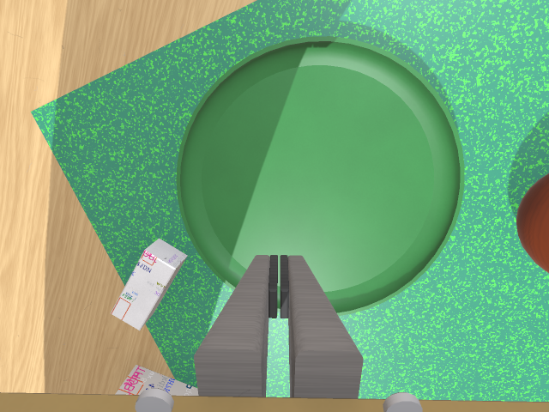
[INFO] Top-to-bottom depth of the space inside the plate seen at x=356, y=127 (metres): 0.011
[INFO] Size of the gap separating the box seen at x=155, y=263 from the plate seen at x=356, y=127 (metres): 0.016
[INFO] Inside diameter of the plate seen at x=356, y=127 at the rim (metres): 0.166
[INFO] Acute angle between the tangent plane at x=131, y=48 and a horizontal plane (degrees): 0
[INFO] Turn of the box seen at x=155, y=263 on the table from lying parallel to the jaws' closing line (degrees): 58
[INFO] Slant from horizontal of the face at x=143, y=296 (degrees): 0
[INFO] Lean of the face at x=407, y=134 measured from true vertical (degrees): 90
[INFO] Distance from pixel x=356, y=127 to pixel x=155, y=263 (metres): 0.152
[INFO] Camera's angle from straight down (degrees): 16
